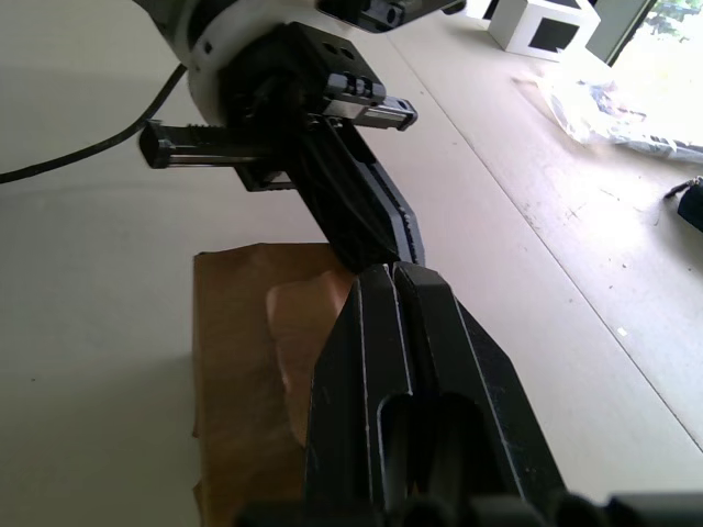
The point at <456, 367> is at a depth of 6 cm.
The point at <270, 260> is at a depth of 13 cm.
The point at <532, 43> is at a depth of 52 cm.
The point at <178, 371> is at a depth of 16 cm.
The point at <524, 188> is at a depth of 34 cm.
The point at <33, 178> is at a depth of 20 cm.
